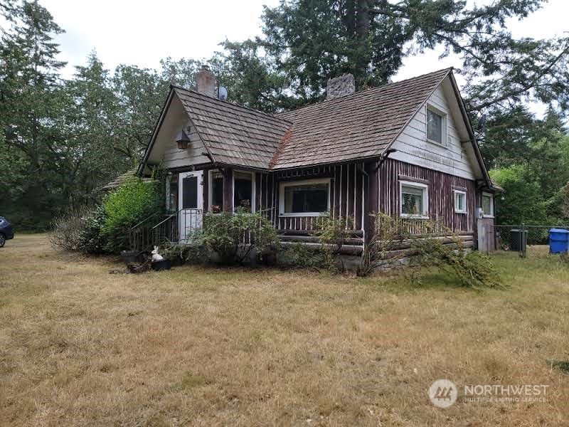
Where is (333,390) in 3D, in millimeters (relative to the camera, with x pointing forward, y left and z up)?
(2969, -408, -1458)

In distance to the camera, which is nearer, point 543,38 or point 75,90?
point 543,38

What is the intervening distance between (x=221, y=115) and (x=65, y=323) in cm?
764

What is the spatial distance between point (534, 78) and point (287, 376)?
2312cm

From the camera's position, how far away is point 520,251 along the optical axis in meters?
12.8

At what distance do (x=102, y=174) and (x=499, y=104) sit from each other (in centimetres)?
3192

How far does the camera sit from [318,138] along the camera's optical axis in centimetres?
1102

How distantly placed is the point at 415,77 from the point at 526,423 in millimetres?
10958

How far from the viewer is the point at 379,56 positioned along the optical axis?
76.6 feet

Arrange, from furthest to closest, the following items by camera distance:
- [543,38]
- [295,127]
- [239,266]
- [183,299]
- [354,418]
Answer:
[543,38], [295,127], [239,266], [183,299], [354,418]

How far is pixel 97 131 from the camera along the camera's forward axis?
24328 millimetres

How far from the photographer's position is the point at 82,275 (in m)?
8.71

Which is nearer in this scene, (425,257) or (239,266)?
(425,257)

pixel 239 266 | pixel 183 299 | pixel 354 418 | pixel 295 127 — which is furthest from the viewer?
pixel 295 127

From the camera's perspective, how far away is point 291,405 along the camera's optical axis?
9.07 feet

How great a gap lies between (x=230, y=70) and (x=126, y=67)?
7.15 metres

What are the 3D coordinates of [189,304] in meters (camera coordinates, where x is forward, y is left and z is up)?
(5.80, 1.53, -1.46)

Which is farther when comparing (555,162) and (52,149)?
(52,149)

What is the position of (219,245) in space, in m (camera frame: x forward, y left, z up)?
(9.02, 1.63, -0.79)

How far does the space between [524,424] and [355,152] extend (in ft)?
23.2

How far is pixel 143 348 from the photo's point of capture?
3873mm

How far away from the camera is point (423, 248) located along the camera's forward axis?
7.51 metres

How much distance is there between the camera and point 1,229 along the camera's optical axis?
1584 centimetres
